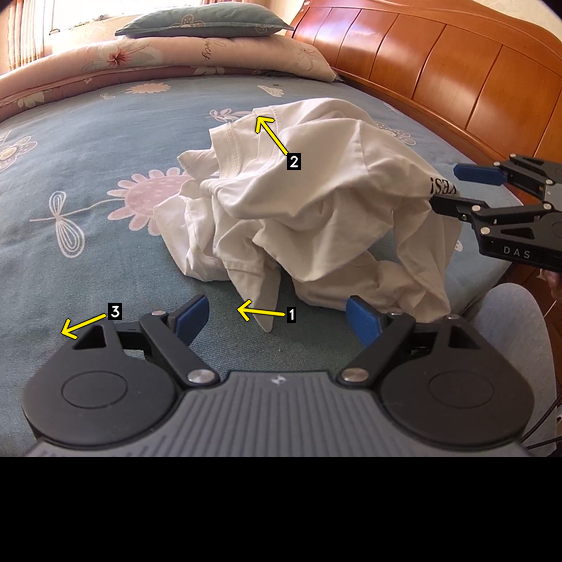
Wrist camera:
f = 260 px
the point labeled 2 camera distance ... 20.3 centimeters
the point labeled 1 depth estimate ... 21.1 centimeters
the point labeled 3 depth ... 15.6 centimeters
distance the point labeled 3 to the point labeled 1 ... 16.1 centimeters
